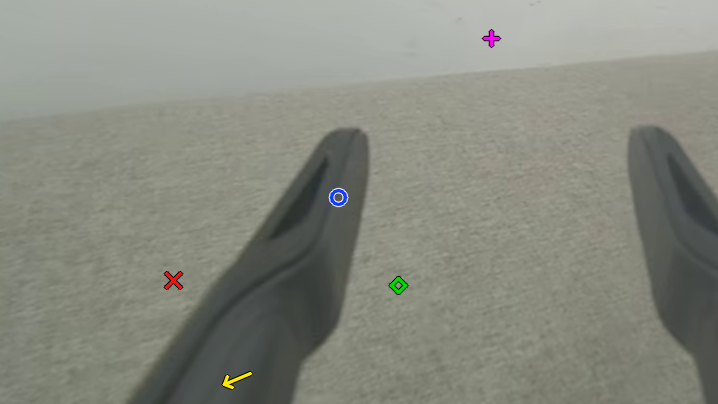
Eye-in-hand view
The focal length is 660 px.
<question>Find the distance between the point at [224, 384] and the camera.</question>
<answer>It's roughly 7.1cm from the lens.</answer>
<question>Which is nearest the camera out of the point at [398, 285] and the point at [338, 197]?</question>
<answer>The point at [338, 197] is nearer the lens.</answer>
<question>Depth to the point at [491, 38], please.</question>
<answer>It's roughly 55.6cm from the lens.</answer>
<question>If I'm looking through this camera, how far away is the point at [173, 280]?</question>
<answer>I'd estimate 24.8cm.</answer>
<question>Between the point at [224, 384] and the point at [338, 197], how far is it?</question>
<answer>2.8cm</answer>
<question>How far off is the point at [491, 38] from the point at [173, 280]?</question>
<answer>approx 39.0cm</answer>
